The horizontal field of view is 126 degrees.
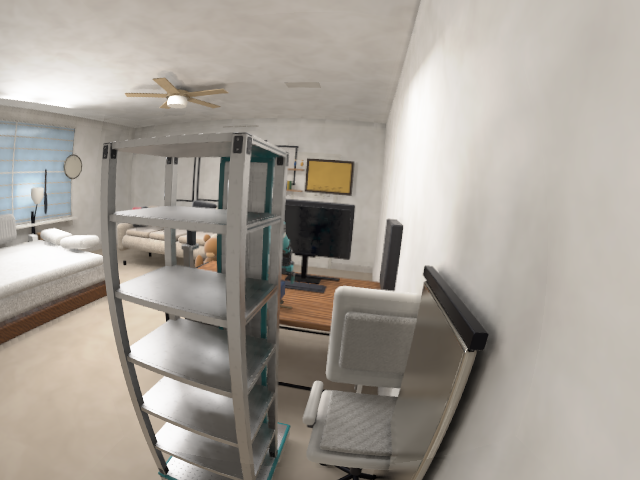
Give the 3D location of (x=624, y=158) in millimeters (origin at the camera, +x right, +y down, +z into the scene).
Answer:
(341, -91, 186)

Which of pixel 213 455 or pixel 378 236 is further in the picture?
pixel 378 236

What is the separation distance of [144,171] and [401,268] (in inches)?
260.73

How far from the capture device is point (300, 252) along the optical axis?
2439 millimetres

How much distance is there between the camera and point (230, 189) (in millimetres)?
666

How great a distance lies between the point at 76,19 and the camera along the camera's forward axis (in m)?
1.24

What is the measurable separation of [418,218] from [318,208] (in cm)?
102.9

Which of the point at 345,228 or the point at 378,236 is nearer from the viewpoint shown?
the point at 345,228

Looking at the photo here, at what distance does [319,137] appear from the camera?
5324mm

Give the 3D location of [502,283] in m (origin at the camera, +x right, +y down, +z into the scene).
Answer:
(0.366, 0.087, 0.499)

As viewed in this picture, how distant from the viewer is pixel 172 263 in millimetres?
1141

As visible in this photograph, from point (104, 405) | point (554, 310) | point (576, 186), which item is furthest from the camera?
point (104, 405)

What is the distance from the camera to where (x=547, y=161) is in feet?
1.17

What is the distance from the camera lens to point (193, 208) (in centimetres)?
105.1

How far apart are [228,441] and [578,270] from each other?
1.11 metres

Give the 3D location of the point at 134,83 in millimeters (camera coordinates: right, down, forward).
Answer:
(-2519, -2125, 2978)

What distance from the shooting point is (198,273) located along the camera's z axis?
1095 mm

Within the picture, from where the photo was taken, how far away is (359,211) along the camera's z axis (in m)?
5.44

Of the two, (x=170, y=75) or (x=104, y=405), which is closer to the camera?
(x=104, y=405)

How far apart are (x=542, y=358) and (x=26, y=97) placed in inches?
226.38

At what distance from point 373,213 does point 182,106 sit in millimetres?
3792

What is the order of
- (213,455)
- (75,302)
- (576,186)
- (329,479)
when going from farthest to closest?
(75,302) > (329,479) > (213,455) > (576,186)

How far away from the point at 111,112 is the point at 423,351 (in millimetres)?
6215
